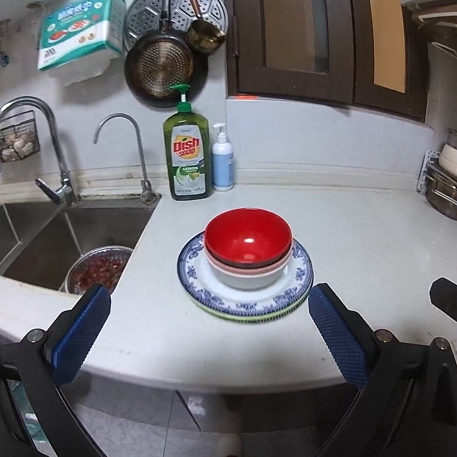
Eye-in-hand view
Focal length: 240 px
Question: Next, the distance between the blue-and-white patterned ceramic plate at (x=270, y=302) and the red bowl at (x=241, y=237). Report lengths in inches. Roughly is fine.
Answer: About 5 inches.

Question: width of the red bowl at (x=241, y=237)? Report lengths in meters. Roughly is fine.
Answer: Around 0.12 meters across.

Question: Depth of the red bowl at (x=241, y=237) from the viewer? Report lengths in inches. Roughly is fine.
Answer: Roughly 15 inches.

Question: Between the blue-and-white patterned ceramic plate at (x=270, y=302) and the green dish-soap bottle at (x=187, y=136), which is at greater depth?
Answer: The green dish-soap bottle is further away.

